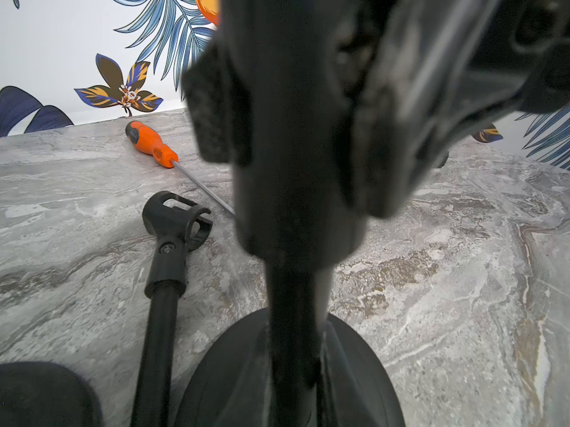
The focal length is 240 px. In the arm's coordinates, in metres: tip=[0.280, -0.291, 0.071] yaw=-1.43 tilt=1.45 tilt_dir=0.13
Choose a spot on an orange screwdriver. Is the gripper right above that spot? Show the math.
Orange screwdriver: pixel (149, 142)
Going straight down, the gripper lands at: (288, 404)
Error right in the image ≈ -0.188 m
Error up in the image ≈ 0.246 m
Image right, in the arm's axes = (cos(yaw), sin(yaw)) = (cos(-1.43), sin(-1.43)) = (0.140, -0.990)
Image up, in the arm's axes = (-sin(yaw), cos(yaw)) = (0.990, 0.140)
Move = error right · image right + error up · image up = -0.188 · (0.140, -0.990) + 0.246 · (0.990, 0.140) = (0.217, 0.221) m
New position = tip + move = (0.280, -0.291) + (0.217, 0.221) = (0.497, -0.070) m
Distance to move = √(0.217² + 0.221²) = 0.310 m
Lined up (within 0.02 m)? 0.310 ≥ 0.02, so no
